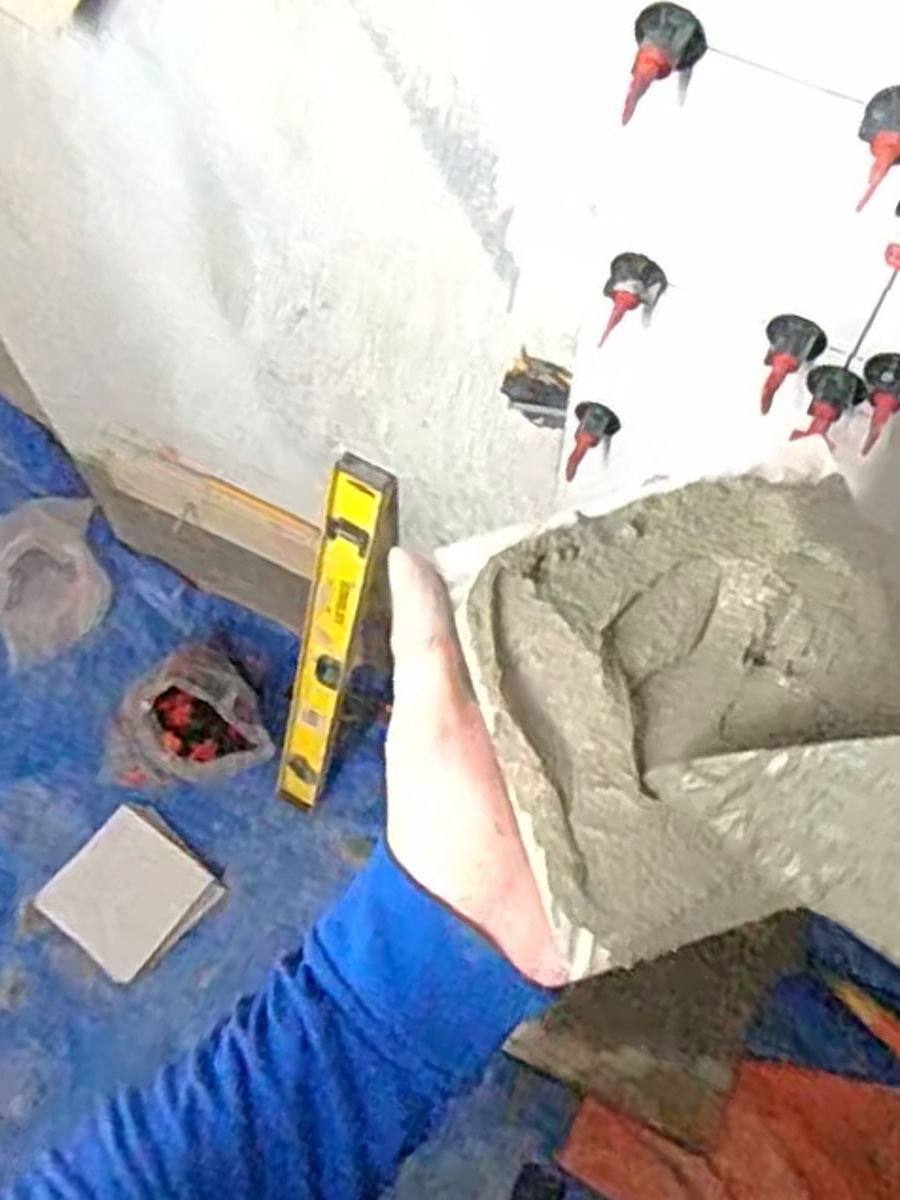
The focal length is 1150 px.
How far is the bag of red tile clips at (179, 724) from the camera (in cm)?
142.3
